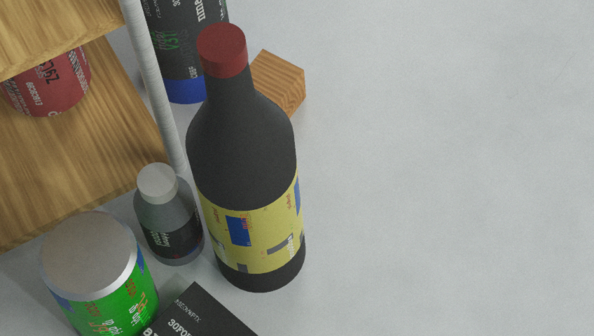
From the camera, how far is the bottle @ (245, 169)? 73.1 cm
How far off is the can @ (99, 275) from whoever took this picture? 79.7 cm
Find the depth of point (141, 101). 98.5 cm
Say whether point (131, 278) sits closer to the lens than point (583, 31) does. yes
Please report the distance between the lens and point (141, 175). 83.6 cm
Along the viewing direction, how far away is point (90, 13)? 76.6 cm
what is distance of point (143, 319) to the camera 86.5 cm
